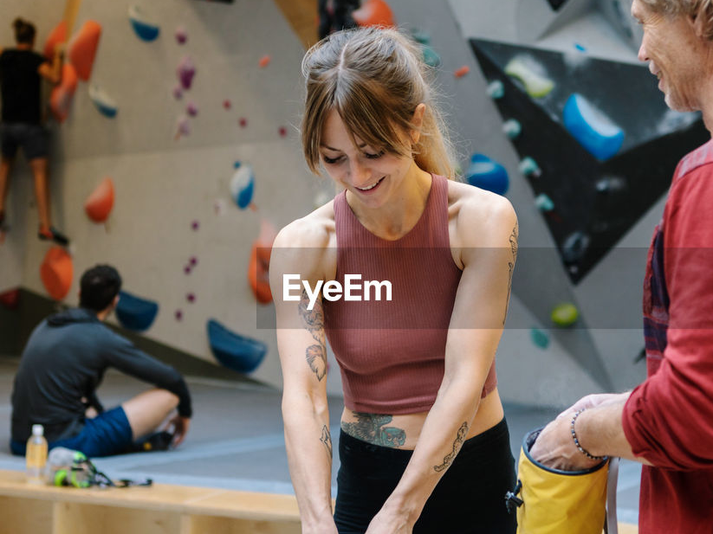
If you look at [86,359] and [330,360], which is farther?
[330,360]

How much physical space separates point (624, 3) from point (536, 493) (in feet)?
13.6

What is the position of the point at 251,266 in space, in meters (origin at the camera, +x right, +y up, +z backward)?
(-0.66, 0.00, -6.13)

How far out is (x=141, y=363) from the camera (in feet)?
12.8

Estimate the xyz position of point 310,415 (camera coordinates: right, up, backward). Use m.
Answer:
(-0.07, -0.22, -1.44)

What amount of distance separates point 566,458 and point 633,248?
4.01 meters

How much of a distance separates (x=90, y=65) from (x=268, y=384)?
272cm

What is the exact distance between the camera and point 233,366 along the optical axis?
247 inches

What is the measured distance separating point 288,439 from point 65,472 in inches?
81.5

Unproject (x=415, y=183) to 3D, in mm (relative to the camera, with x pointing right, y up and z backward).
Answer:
(91, 130, -1472)

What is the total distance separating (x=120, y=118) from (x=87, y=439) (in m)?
3.54

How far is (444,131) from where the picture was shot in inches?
63.8

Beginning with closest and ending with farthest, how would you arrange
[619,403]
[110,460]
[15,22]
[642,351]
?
[619,403]
[110,460]
[642,351]
[15,22]

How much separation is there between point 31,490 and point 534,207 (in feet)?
9.65

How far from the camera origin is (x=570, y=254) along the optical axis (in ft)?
16.4

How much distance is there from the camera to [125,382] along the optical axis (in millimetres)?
6388

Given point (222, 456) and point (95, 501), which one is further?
point (222, 456)

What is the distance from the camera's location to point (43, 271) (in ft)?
24.6

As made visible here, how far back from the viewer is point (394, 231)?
148 centimetres

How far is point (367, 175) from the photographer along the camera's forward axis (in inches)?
52.6

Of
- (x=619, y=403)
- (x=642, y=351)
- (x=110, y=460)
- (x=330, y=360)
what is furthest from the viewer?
(x=330, y=360)

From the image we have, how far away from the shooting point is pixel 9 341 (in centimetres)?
776
